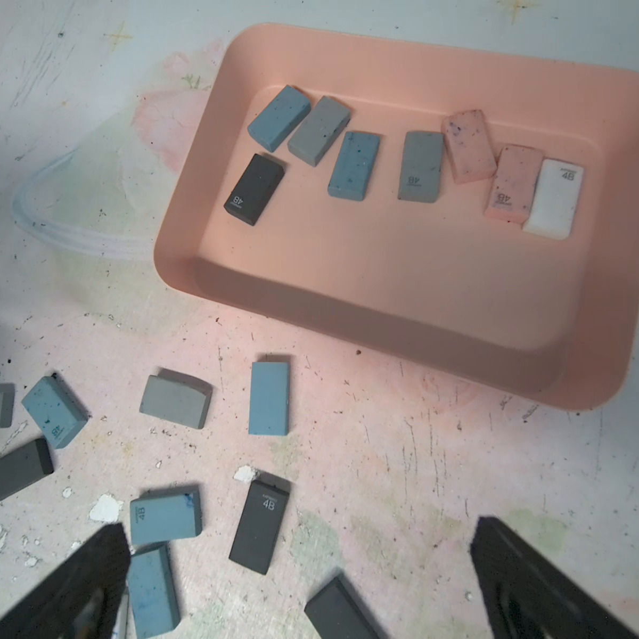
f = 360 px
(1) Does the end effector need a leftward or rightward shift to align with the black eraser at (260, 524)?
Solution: left
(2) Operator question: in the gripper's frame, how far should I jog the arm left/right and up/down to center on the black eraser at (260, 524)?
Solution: left: 1.9 cm and down: 11.1 cm
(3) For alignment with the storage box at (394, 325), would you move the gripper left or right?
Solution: right
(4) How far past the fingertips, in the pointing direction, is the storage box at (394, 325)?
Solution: about 15.4 cm
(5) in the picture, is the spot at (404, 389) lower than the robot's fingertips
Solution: no
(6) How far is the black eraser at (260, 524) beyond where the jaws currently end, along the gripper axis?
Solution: about 8.5 cm
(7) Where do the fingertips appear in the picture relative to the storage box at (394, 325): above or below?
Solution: below
